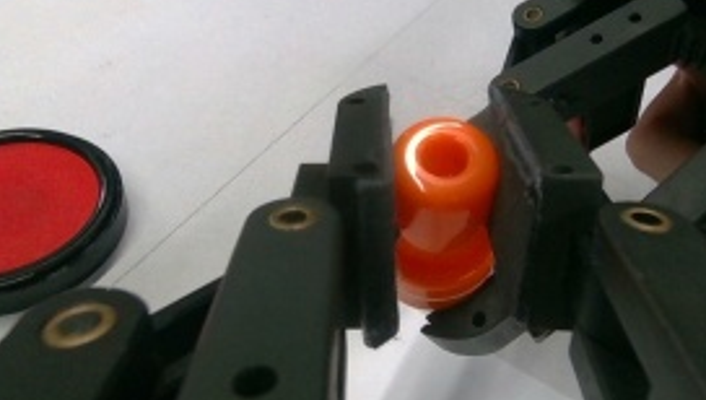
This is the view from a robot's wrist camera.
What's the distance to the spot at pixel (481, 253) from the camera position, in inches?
3.9 in
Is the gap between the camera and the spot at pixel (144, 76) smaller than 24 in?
yes
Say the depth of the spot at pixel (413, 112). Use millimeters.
255 mm
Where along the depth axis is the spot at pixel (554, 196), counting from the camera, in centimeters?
7.7 cm
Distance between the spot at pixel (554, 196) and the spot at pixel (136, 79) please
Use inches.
8.6 in
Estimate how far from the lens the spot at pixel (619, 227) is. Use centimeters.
6.8 cm
